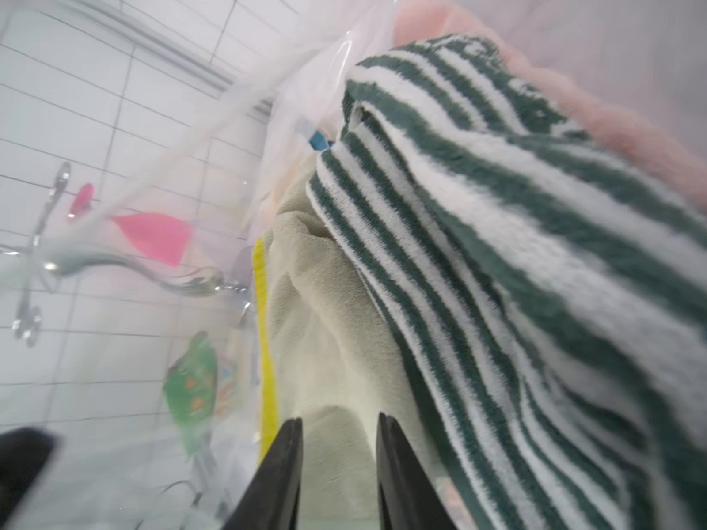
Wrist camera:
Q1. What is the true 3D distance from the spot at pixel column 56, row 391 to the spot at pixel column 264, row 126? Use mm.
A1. 644 mm

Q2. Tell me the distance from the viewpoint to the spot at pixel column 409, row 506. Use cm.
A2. 6.1 cm

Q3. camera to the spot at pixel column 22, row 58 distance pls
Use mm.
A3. 469 mm

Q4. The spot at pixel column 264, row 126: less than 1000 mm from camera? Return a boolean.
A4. true

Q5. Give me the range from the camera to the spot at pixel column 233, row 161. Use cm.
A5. 67.9 cm

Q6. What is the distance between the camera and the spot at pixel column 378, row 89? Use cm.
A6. 12.1 cm

